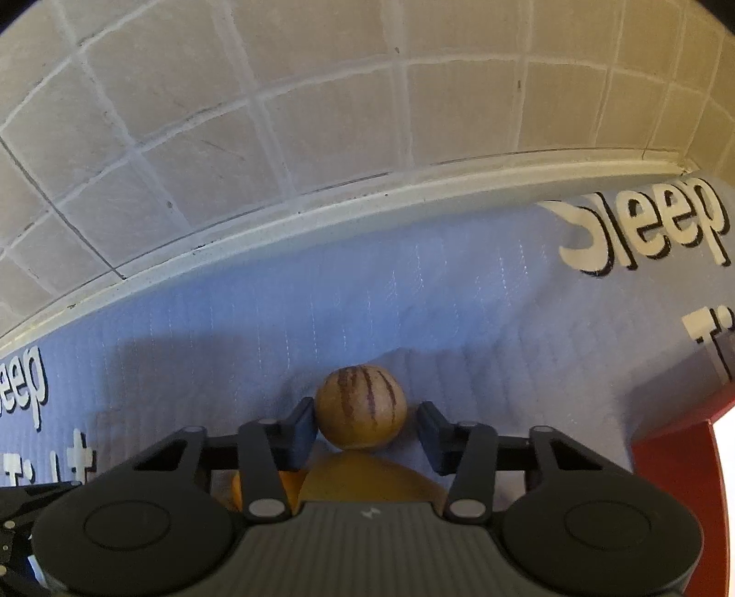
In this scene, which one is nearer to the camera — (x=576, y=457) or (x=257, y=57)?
(x=576, y=457)

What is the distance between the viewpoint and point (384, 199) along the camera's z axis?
209 millimetres

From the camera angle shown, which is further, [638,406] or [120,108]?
[638,406]

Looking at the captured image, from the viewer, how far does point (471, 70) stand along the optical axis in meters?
0.14

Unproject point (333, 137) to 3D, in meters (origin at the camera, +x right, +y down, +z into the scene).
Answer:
(-0.020, -0.102, 0.170)

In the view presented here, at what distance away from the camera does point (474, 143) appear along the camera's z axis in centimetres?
18.8

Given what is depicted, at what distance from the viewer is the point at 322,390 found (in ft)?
0.45

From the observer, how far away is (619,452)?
0.13m

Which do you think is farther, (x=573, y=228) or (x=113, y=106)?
(x=573, y=228)

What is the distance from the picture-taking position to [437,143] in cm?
18.5

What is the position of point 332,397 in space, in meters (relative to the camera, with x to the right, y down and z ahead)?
(-0.015, 0.031, 0.134)

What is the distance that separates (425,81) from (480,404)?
0.17m

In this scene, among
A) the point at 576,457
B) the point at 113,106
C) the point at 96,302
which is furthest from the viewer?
the point at 96,302

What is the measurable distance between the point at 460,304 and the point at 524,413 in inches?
2.69

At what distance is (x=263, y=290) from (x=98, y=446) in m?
0.17

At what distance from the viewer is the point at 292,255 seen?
20.4 cm

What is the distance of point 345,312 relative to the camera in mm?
186

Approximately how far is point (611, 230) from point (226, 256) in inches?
10.25

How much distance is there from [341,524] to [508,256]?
0.18 m

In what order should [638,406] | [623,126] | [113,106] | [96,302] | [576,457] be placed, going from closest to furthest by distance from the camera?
[576,457] → [113,106] → [638,406] → [623,126] → [96,302]

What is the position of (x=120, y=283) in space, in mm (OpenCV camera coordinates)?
(-194, -29, 213)

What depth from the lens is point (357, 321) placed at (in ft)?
0.60

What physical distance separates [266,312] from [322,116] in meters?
0.12
